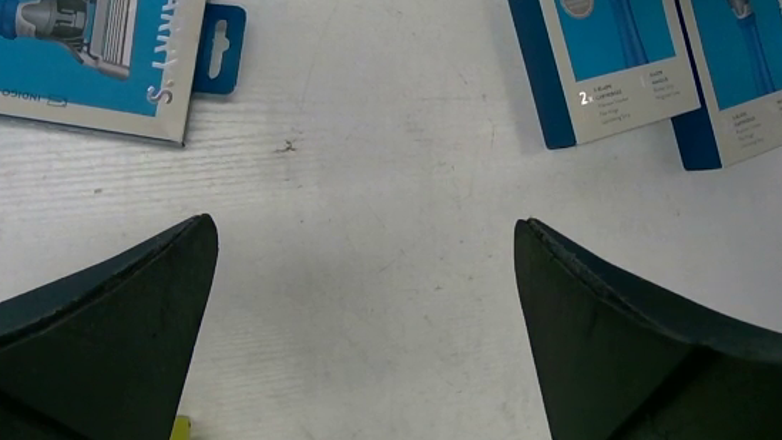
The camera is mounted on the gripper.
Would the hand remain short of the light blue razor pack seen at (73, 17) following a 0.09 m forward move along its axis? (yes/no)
Yes
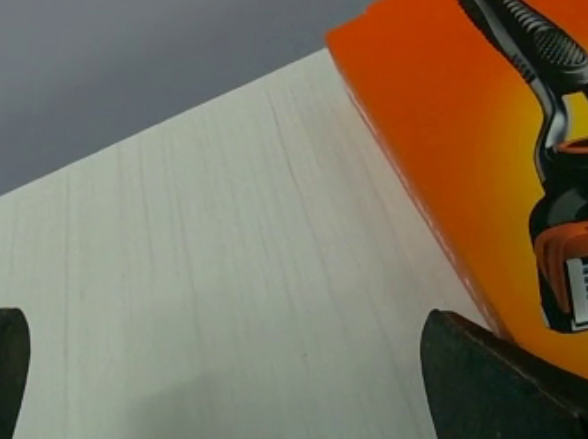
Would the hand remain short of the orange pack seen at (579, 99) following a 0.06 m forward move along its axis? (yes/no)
No
